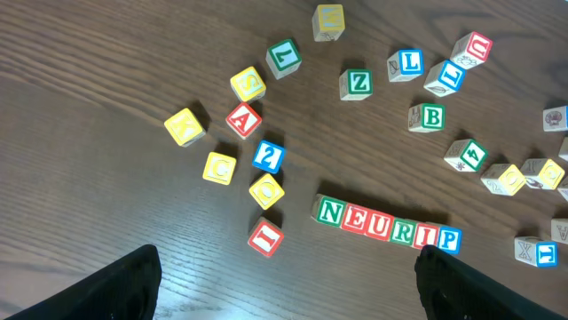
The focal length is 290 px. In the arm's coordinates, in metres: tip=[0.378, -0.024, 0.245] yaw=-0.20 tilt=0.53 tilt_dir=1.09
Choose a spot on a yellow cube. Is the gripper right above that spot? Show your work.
Yellow cube: pixel (267, 191)
Going straight down, the gripper lands at: (251, 198)
Error right in the image: about 0.016 m
Error up in the image: about 0.009 m
Image right, in the arm's axes = (cos(yaw), sin(yaw)) = (cos(-0.20), sin(-0.20)) = (0.980, -0.199)
Image up, in the arm's axes = (-sin(yaw), cos(yaw)) = (0.199, 0.980)
Move = error right * image right + error up * image up = 0.016 * (0.980, -0.199) + 0.009 * (0.199, 0.980) = (0.017, 0.006) m
Goal = tip + move = (0.378, -0.024) + (0.017, 0.006) = (0.395, -0.018) m
Distance to move = sqrt(0.017^2 + 0.006^2) = 0.018 m
Lined up (within 0.02 m)? 0.018 < 0.02, so yes
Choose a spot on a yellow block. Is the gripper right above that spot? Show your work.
Yellow block: pixel (222, 164)
Going straight down, the gripper lands at: (251, 198)
Error right in the image: about -0.033 m
Error up in the image: about 0.039 m
Image right, in the arm's axes = (cos(yaw), sin(yaw)) = (cos(-0.20), sin(-0.20)) = (0.980, -0.199)
Image up, in the arm's axes = (-sin(yaw), cos(yaw)) = (0.199, 0.980)
Move = error right * image right + error up * image up = -0.033 * (0.980, -0.199) + 0.039 * (0.199, 0.980) = (-0.025, 0.045) m
Goal = tip + move = (0.378, -0.024) + (-0.025, 0.045) = (0.353, 0.021) m
Distance to move = sqrt((-0.025)^2 + 0.045^2) = 0.051 m
Lined up (within 0.02 m)? 0.051 >= 0.02, so no
